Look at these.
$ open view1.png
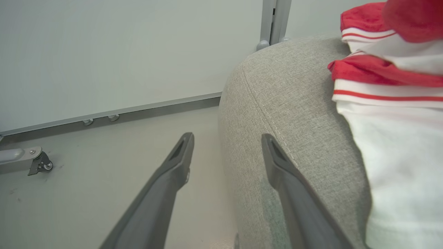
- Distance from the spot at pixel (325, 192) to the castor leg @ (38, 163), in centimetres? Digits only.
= 73.0
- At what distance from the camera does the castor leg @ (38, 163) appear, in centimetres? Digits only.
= 48.7
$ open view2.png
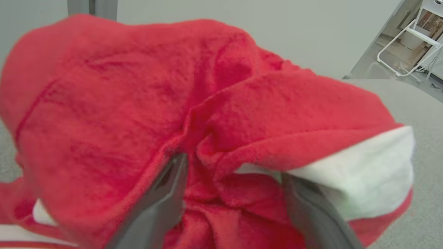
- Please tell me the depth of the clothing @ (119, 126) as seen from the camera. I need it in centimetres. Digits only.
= 9.0
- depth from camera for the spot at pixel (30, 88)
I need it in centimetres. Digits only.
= 8.8
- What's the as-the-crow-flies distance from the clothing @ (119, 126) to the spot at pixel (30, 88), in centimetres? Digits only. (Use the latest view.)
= 3.5
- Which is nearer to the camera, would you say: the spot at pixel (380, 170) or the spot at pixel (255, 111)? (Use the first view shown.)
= spot at pixel (380, 170)
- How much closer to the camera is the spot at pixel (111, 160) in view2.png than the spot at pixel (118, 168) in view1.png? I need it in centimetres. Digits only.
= 43.0
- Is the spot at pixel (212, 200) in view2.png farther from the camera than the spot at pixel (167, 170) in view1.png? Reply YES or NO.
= YES
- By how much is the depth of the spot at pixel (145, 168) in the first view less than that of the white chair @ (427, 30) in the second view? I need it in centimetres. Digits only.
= 220.0
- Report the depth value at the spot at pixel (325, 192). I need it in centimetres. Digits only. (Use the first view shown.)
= 11.0
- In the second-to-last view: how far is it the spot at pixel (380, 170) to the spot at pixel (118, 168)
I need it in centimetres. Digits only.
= 59.7
